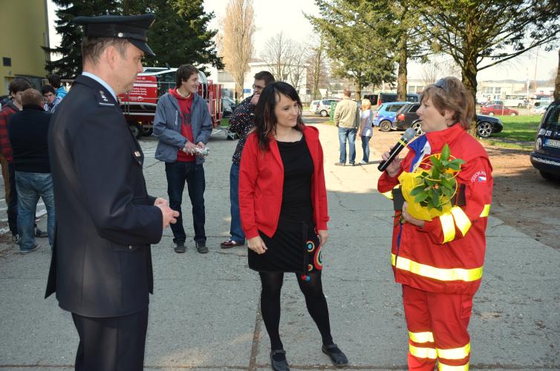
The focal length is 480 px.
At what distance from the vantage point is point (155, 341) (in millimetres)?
3611

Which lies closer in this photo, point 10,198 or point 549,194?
point 10,198

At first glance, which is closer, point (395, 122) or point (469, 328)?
point (469, 328)

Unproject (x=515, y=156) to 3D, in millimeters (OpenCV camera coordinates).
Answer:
(7177, -896, 14789)

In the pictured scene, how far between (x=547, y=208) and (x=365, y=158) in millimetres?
5549

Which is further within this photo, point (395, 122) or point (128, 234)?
point (395, 122)

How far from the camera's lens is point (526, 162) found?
44.1ft

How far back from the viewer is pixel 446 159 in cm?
227

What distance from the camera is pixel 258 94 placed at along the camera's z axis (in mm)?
5246

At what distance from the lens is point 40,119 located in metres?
5.29

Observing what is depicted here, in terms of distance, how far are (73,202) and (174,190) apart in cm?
375

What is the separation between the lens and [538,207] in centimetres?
809

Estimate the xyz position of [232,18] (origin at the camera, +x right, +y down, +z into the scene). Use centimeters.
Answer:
(-476, -1690, 4888)

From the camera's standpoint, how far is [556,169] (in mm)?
9562

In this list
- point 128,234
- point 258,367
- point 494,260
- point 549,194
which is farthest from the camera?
point 549,194

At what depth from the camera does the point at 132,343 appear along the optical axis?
2.02 meters

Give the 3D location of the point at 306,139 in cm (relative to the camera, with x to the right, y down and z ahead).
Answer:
(17, -31, 321)

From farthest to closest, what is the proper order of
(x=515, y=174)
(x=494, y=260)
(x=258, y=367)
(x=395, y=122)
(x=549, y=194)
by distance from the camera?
(x=395, y=122) → (x=515, y=174) → (x=549, y=194) → (x=494, y=260) → (x=258, y=367)

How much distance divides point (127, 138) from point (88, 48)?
0.41 metres

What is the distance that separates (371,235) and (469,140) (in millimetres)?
3958

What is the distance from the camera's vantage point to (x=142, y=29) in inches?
80.5

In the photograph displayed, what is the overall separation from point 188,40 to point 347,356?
112ft

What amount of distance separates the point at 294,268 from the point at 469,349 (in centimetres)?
112
